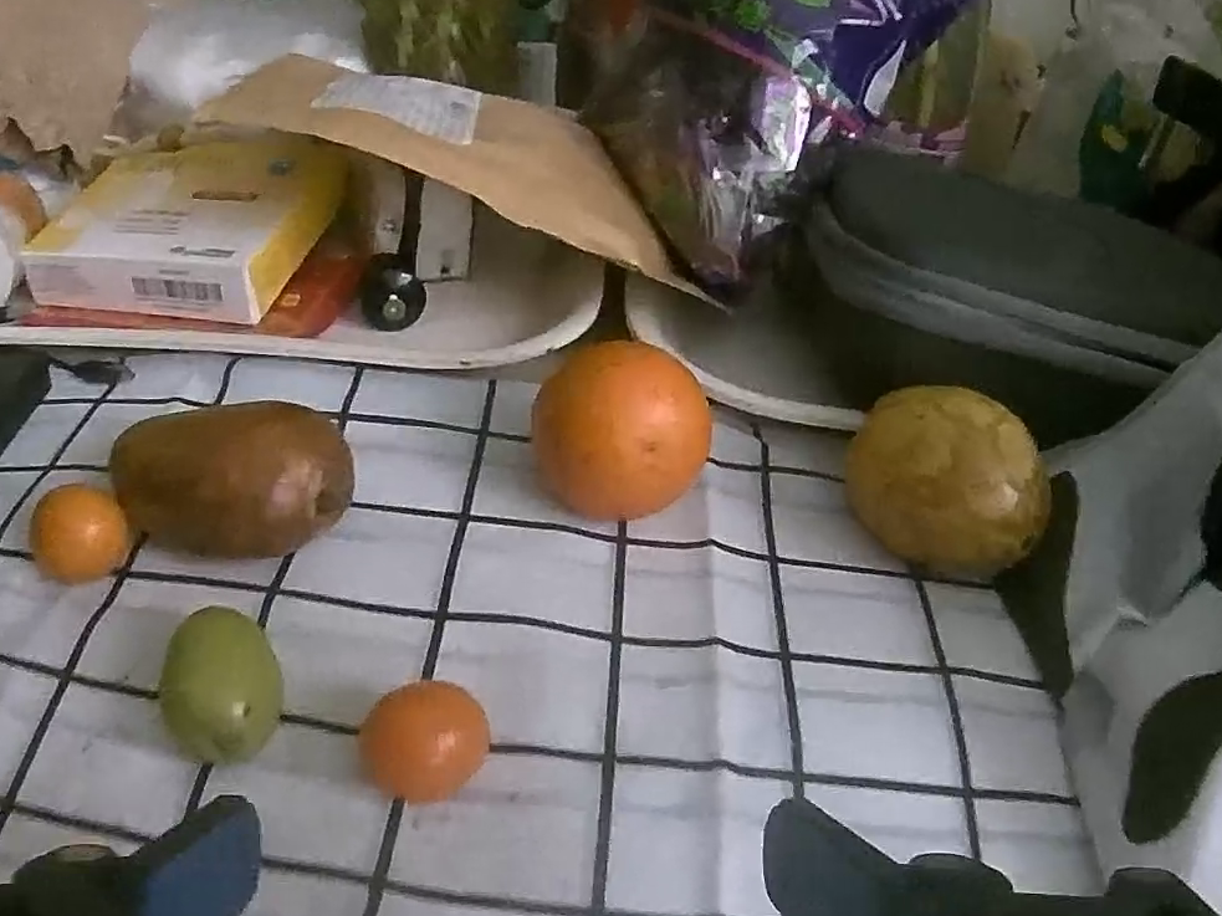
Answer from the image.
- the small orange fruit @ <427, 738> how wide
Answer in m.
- 0.029 metres.
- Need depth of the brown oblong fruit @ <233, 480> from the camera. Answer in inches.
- 9.3 inches.
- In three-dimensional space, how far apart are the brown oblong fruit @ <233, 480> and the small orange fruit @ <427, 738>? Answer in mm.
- 91 millimetres.
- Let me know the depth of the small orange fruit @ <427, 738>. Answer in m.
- 0.198 metres.
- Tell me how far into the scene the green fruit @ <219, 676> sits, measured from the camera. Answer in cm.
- 20.0 centimetres.
